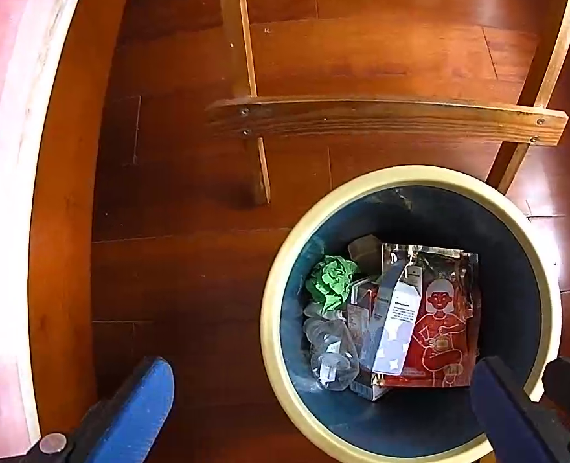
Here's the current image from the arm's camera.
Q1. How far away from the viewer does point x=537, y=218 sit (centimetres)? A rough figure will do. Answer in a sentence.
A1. The estimated depth of point x=537, y=218 from the camera is 53 centimetres.

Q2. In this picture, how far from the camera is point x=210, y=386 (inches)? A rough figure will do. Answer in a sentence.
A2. Point x=210, y=386 sits 20 inches from the camera.

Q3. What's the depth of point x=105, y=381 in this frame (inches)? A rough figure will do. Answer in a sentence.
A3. From the lens, point x=105, y=381 is about 21 inches away.

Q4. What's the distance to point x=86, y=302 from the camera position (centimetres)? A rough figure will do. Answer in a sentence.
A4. Along the camera's viewing axis, point x=86, y=302 is 39 centimetres out.

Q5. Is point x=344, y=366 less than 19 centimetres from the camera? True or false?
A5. false

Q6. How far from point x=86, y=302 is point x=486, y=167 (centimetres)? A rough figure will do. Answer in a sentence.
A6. The 3D distance between point x=486, y=167 and point x=86, y=302 comes to 57 centimetres.

